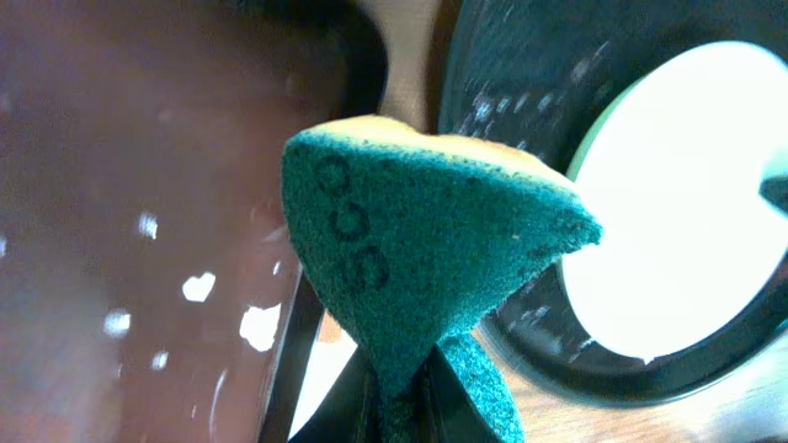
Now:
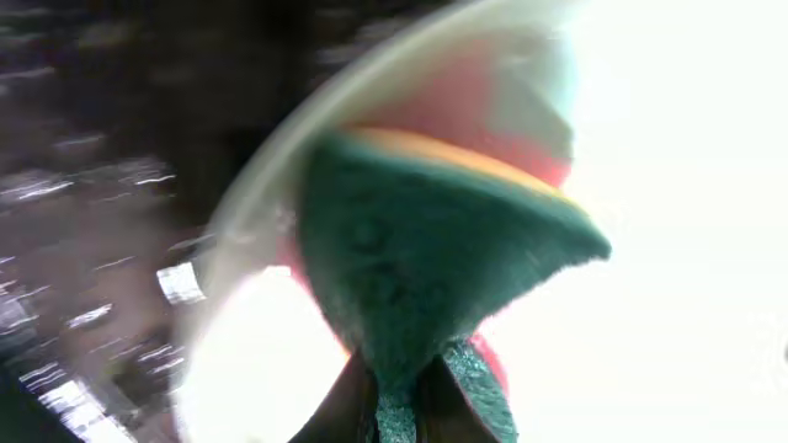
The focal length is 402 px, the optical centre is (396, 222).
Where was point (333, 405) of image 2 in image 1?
on the gripper
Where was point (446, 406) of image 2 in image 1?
on the gripper
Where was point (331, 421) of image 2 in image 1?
on the gripper
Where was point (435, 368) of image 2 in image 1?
on the gripper
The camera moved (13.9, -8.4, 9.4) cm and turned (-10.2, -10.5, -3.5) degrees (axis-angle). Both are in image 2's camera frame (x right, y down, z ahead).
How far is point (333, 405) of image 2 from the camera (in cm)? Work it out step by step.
In image 1: it moves with the camera, so can't triangulate
Depth by eye ~ 6.4 cm
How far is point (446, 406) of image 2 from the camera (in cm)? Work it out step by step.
In image 1: it moves with the camera, so can't triangulate
Depth by eye ~ 6.4 cm
